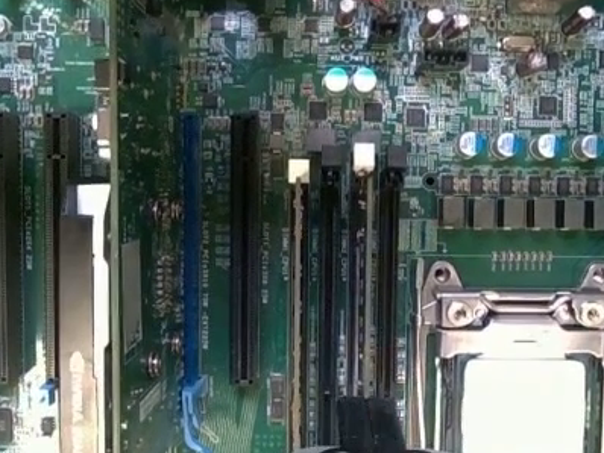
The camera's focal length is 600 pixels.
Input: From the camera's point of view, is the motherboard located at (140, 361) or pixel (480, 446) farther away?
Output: The farther one is pixel (480, 446).
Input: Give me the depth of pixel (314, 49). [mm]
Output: Roughly 203 mm from the viewpoint.
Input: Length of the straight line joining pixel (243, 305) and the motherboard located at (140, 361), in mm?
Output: That's roughly 57 mm.
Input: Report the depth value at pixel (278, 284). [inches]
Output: 8.1 in, roughly.
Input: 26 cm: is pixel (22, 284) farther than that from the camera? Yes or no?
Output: No.
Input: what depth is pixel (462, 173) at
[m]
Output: Pixel (462, 173) sits about 0.204 m away.
